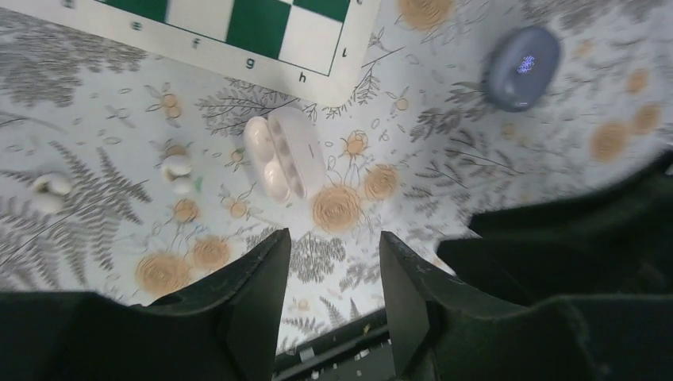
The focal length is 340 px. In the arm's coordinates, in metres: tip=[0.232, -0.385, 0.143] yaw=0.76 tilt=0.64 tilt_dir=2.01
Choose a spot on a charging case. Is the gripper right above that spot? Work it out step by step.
Charging case: pixel (278, 136)
Going straight down, the gripper lands at: (300, 180)
Error right in the picture ~ -0.015 m
Error up in the picture ~ 0.032 m
Picture right, in the arm's axes = (cos(yaw), sin(yaw)) = (cos(0.76), sin(0.76)) = (0.725, 0.689)
Picture up, in the arm's axes = (-sin(yaw), cos(yaw)) = (-0.689, 0.725)
Move = error right * picture right + error up * picture up = -0.015 * (0.725, 0.689) + 0.032 * (-0.689, 0.725) = (-0.033, 0.013) m
Target = tip + move = (0.232, -0.385) + (-0.033, 0.013) = (0.199, -0.372) m
Distance to move = sqrt((-0.033)**2 + 0.013**2) = 0.035 m
Lined up (within 0.02 m)? 0.035 >= 0.02, so no
